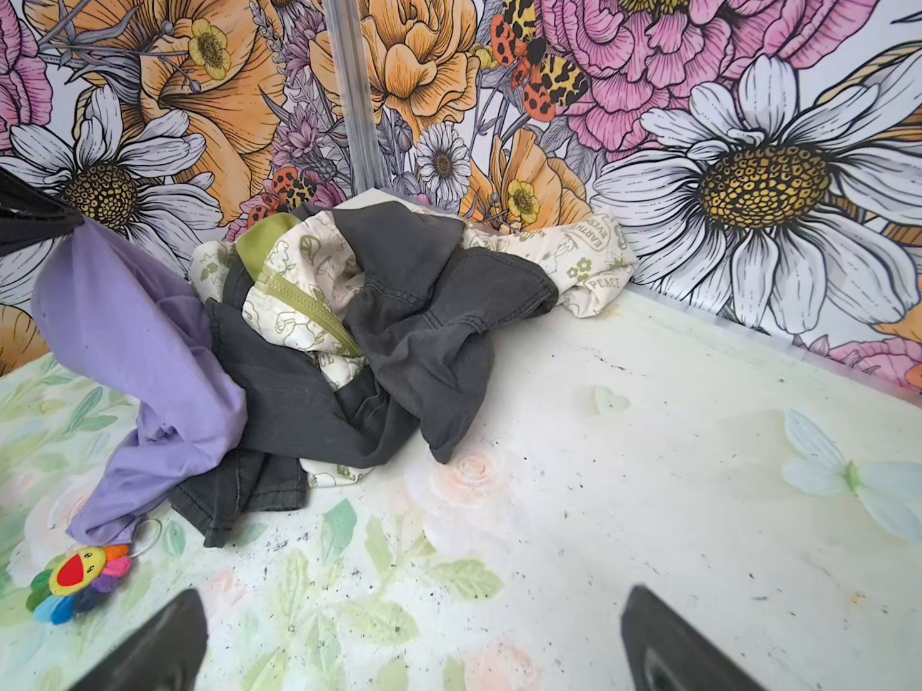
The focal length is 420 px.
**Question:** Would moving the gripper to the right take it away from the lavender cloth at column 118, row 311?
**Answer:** yep

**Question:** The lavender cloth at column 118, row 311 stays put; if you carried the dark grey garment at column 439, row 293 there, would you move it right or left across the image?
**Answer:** left

